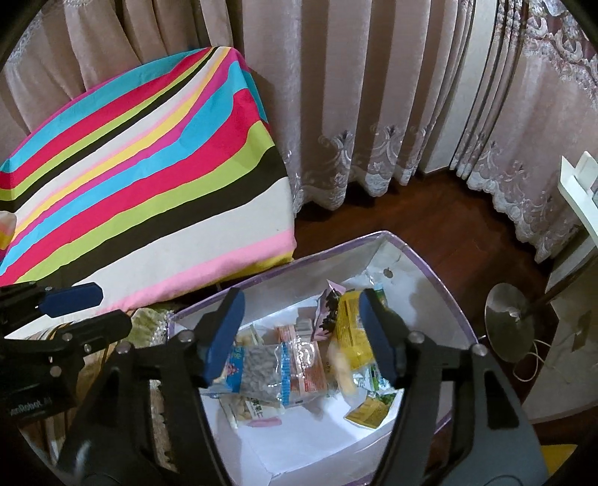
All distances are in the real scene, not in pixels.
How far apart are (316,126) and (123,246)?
0.630m

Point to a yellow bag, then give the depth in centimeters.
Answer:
(350, 329), 27.1 centimeters

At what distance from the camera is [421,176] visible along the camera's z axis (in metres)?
1.299

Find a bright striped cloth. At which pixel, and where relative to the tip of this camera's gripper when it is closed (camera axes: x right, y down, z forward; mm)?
[142,180], offset (-262, -125, 175)

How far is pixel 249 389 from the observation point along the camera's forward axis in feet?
0.741

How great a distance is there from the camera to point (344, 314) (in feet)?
0.929

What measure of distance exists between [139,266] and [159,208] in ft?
0.298

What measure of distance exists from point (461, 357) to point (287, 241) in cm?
19.9

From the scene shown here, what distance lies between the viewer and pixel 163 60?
0.400 m

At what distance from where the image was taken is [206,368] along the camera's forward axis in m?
0.064

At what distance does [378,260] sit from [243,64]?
15.05 inches

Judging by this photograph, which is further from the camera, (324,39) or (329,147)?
(329,147)

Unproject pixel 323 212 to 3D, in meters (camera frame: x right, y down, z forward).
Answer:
(0.099, -0.101, 1.065)

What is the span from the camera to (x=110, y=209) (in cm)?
26.6

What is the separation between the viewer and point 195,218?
0.255m

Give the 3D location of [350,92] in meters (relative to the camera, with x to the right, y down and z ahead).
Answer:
(0.146, -0.424, 0.587)

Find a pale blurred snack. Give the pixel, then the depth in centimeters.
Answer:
[344,374], 24.6 centimeters

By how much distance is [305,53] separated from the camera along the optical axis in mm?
470

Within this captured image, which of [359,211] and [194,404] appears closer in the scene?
[194,404]

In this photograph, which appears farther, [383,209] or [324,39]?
[383,209]
